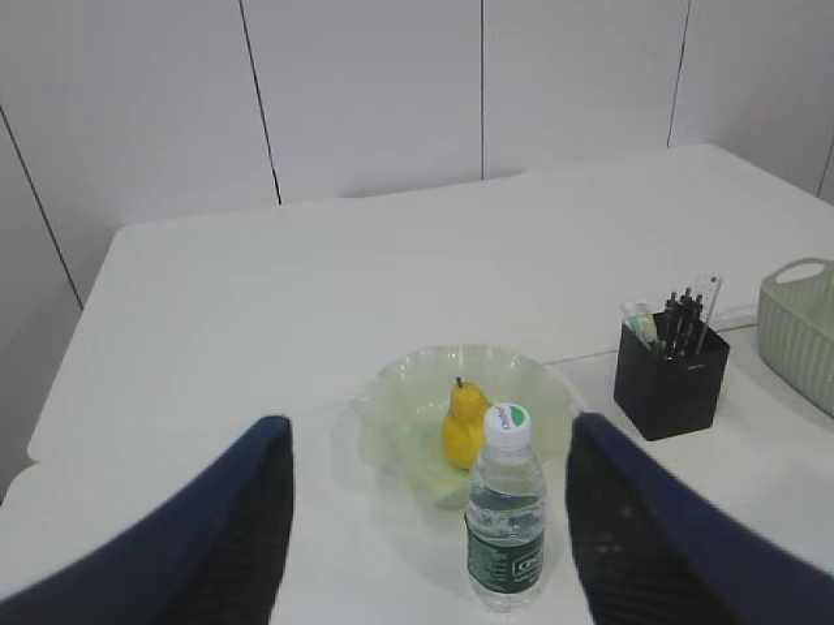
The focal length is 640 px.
Input: Before the grasp: does the bottle fit within a 100 millimeters grip aperture? Answer yes or no.
Output: Yes
Input: What's the distance to the bottle from the camera position (mm)? Tell me briefly.
Output: 454 millimeters.
